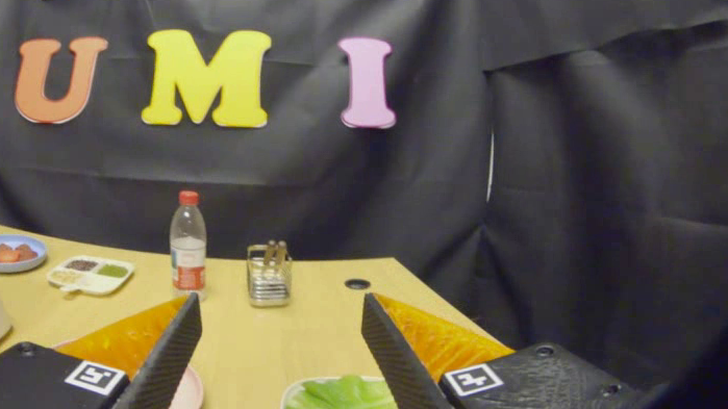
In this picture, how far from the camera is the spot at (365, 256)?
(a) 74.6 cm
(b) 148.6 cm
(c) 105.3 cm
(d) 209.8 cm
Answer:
c
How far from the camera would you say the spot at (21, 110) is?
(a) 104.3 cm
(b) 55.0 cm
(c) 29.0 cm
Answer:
b
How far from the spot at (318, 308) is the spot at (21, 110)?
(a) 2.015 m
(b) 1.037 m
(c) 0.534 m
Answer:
b
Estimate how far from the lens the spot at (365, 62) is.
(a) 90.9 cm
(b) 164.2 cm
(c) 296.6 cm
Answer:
a
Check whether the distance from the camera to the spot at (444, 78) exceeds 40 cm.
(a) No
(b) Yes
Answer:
b
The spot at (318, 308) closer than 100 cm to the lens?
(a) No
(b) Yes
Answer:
b
